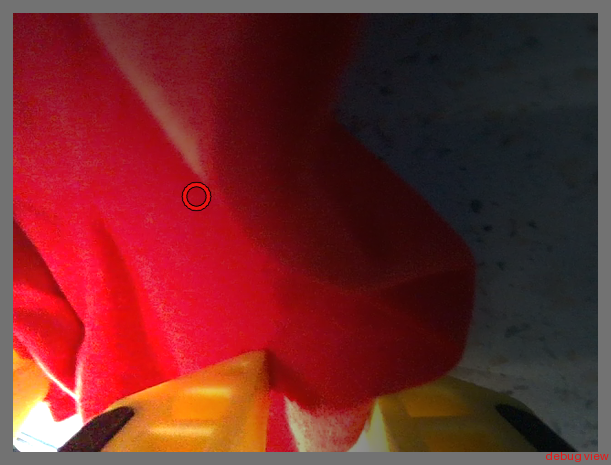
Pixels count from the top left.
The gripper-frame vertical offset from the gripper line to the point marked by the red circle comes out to 40 mm up.
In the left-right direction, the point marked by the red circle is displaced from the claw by 31 mm to the left.
